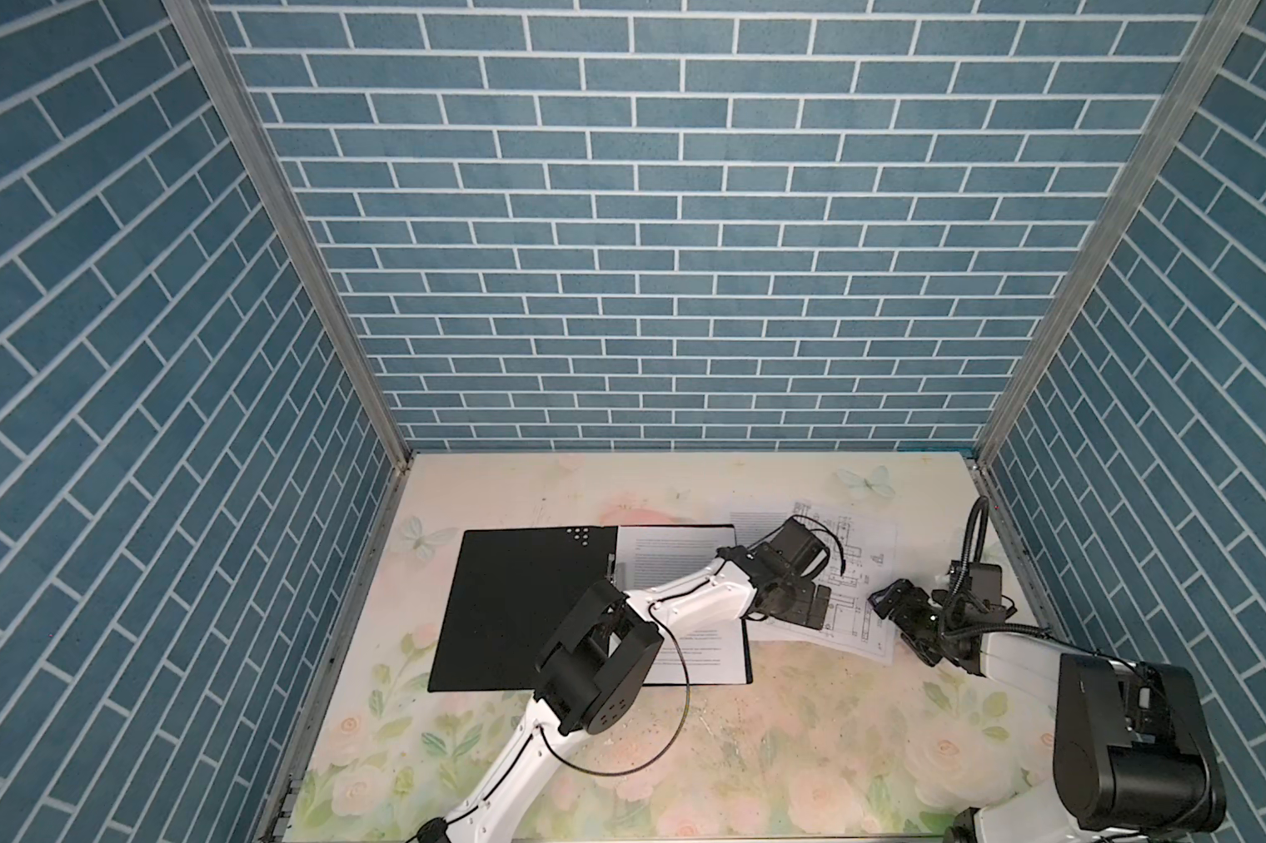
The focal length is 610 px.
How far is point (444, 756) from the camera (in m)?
0.86
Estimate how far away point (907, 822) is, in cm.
80.5
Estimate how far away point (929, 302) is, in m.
1.01
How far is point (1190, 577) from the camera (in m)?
0.78
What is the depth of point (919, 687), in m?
0.93
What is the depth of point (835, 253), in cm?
95.5
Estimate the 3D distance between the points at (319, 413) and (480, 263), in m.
0.36
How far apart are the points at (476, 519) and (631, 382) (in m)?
0.38
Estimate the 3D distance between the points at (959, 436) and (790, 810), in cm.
83.3
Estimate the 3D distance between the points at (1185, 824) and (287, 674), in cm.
105.3
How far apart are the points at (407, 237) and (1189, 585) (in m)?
1.20
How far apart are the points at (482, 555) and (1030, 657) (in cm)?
83.5
